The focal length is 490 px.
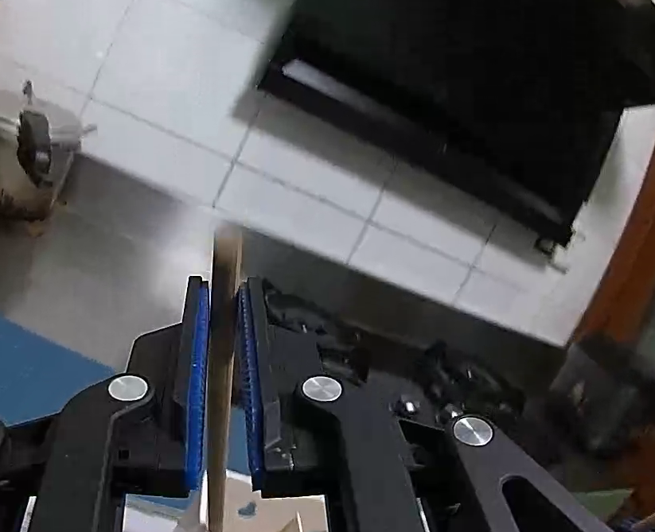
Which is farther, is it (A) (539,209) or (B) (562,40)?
(A) (539,209)

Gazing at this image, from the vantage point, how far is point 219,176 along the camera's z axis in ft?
3.23

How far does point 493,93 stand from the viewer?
999mm

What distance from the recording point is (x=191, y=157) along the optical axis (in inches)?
37.50

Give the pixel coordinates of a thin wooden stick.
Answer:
(223,369)

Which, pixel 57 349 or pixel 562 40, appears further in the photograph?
pixel 562 40

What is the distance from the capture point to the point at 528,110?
3.403 ft

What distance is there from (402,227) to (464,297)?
0.28 metres

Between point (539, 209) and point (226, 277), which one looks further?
point (539, 209)

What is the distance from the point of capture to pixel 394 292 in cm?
116.4

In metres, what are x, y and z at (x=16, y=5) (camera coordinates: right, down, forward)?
(-0.615, -0.512, 0.735)

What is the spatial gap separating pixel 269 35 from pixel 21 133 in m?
0.53

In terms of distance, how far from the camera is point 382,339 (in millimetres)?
1150

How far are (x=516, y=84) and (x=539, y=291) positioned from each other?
606 mm

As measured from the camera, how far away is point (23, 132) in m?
0.61

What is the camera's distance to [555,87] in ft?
3.38

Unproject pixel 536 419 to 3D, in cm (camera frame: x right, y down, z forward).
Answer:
(51.3, 38.4, 107.3)

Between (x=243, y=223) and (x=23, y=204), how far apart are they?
46.0 centimetres
